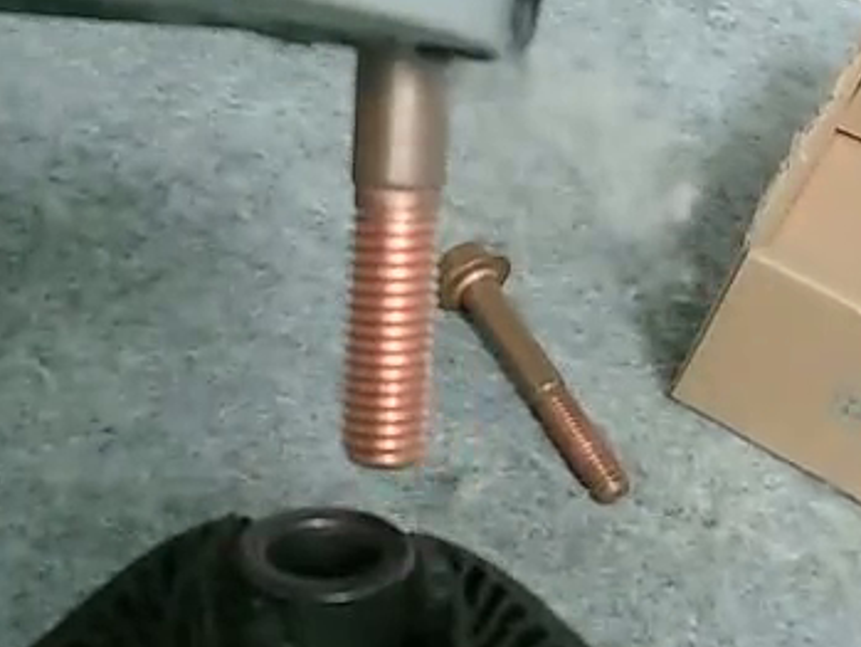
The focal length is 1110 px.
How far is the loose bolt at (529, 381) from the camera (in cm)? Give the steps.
Real size ~ 7.2 cm
Edge pixels: (453, 246), (593, 496)
Size in pixels = sqrt((593 - 453)**2 + (496 - 246)**2) = 287 px
Distance = focal length * real size / size in pixels = 1110 * 7.2 / 287 = 27.8 cm
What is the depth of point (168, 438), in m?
0.248
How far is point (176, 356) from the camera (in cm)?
26.4
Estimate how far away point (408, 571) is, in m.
0.114
